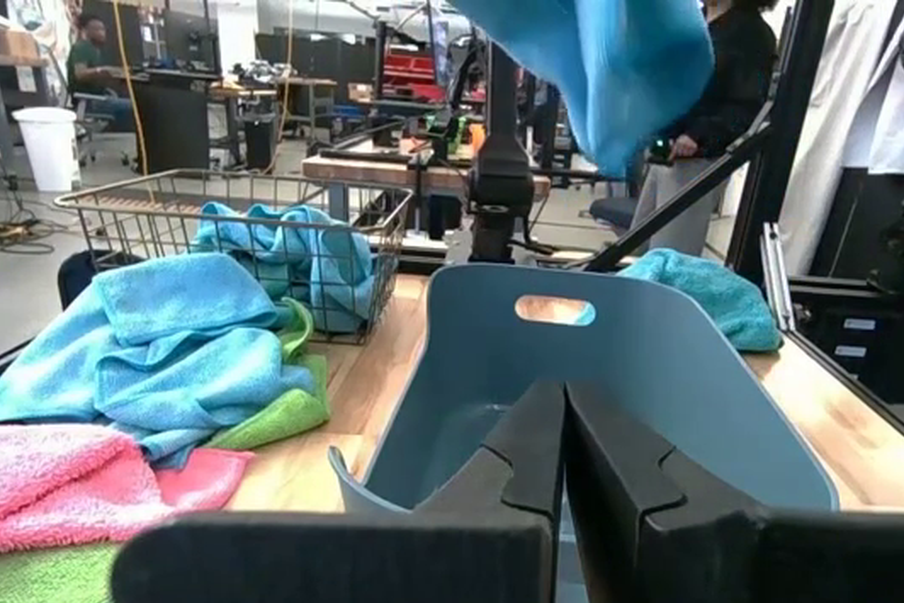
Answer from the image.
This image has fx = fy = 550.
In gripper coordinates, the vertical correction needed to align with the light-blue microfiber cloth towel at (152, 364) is 12 centimeters down.
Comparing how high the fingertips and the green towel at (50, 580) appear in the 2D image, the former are higher.
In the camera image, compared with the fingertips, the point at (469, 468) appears lower.
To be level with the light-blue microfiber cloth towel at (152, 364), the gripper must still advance 27 centimeters.
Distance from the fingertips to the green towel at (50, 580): 26 centimeters.
